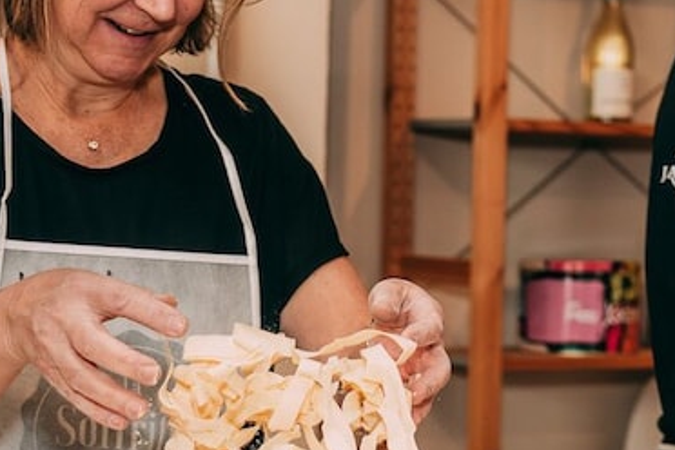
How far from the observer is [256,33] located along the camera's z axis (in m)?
3.02

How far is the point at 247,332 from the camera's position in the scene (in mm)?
1395

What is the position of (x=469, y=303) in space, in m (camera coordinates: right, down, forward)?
(0.25, 0.15, 3.39)

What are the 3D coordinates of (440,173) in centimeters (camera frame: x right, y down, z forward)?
(20, -10, 354)

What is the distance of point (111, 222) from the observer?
1805mm

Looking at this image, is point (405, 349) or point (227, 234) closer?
point (405, 349)

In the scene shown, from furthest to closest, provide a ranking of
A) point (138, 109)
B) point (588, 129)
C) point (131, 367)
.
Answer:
point (588, 129), point (138, 109), point (131, 367)

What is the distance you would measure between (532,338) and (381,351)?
199 cm

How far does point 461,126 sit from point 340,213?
1.00ft

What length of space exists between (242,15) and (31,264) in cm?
132

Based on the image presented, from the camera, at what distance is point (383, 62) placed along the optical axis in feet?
11.5

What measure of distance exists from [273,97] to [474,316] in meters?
0.54

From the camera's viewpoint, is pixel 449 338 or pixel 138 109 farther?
pixel 449 338

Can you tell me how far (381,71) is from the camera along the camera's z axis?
351cm

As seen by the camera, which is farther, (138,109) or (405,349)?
(138,109)

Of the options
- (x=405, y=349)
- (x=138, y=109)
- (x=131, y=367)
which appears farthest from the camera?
(x=138, y=109)

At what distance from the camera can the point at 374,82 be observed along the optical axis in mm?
3505

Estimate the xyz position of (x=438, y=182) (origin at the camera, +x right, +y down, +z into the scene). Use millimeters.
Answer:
(198, -84, 3543)

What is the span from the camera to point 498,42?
316cm

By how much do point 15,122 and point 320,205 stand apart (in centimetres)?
35

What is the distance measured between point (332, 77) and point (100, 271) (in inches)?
68.4

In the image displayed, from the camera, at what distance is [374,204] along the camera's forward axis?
3.51 meters

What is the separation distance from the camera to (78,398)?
1.35 metres
